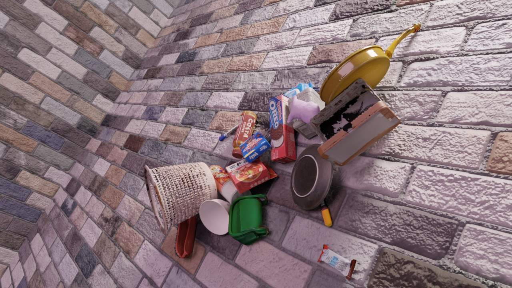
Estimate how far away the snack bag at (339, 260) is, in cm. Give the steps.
Opposite edges: (320, 254), (353, 270)
Real size across the view: about 8.3 cm
Size in pixels = sqrt((353 - 320)^2 + (270 - 254)^2) = 37 px
Focal length: about 370 px
Distance = focal length * real size / size in pixels = 370 * 8.3 / 37 = 83.0 cm
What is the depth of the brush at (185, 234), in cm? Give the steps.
Opposite edges: (188, 218), (183, 258)
Real size across the view: about 13.2 cm
Size in pixels = sqrt((188 - 183)^2 + (258 - 218)^2) = 40 px
Distance = focal length * real size / size in pixels = 370 * 13.2 / 40 = 122.1 cm
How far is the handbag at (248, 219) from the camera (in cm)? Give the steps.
Opposite edges: (248, 195), (248, 245)
Real size across the view: about 14.2 cm
Size in pixels = 245 - 195 = 50 px
Distance = focal length * real size / size in pixels = 370 * 14.2 / 50 = 105.1 cm
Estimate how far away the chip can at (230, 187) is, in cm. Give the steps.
Opposite edges: (211, 165), (247, 195)
Real size across the view: about 15.3 cm
Size in pixels = sqrt((247 - 211)^2 + (195 - 165)^2) = 47 px
Distance = focal length * real size / size in pixels = 370 * 15.3 / 47 = 120.4 cm
